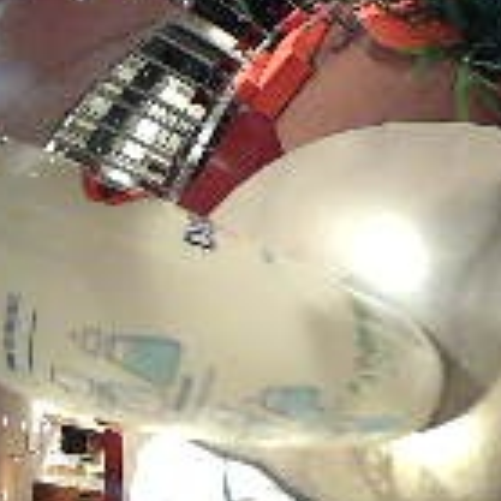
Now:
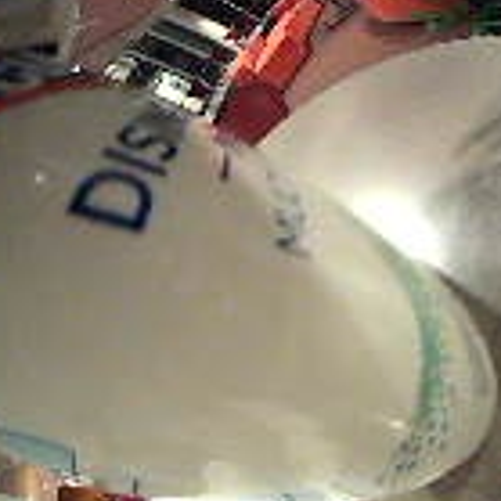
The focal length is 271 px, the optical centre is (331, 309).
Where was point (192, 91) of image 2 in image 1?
[196, 99]
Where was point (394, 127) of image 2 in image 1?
[332, 201]
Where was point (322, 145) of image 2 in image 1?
[286, 203]
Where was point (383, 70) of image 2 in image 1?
[337, 142]
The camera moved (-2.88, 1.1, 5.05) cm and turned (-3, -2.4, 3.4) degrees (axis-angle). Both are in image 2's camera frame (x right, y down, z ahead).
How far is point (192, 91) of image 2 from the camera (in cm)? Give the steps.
Same point in image 1: (196, 99)
Lens distortion: too large to triangulate
Estimated depth ≈ 403.4 cm
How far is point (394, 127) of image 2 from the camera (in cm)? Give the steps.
Same point in image 1: (332, 201)
Lens distortion: too large to triangulate
Estimated depth ≈ 12.2 cm
